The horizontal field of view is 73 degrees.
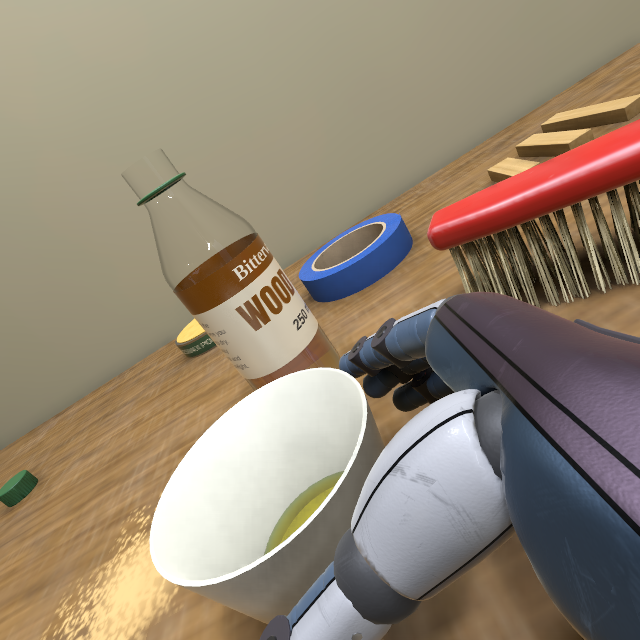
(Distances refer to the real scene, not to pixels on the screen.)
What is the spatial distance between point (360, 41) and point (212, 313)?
43.7 centimetres

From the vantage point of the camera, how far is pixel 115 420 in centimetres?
45.4

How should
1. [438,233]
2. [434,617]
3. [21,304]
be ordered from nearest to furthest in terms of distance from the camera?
[434,617] → [438,233] → [21,304]

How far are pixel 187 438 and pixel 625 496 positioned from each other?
0.318 meters

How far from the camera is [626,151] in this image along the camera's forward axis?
0.594 feet

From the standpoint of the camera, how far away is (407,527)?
0.243 feet

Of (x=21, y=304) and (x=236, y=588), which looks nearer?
(x=236, y=588)

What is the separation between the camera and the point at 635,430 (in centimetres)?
5.2

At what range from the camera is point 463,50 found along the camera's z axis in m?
0.527

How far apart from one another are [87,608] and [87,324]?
0.443 meters

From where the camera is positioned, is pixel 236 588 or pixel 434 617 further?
pixel 434 617

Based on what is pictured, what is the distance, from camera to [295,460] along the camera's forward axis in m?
0.192

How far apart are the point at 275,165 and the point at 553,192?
413 mm

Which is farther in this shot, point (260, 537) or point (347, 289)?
point (347, 289)

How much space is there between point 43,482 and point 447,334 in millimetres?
466

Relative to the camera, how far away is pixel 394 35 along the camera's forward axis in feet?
1.681

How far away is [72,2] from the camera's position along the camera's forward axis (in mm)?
465

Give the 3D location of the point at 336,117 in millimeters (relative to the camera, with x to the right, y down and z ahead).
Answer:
(21, -253, 538)

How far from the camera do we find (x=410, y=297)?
31.5 centimetres

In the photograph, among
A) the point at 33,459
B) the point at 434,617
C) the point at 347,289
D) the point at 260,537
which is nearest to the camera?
the point at 434,617

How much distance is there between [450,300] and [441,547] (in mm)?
61

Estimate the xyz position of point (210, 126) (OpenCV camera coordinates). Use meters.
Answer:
(-0.133, -0.236, 0.525)

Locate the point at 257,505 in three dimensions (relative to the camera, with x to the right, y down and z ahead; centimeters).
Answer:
(-2.7, 7.9, 18.4)
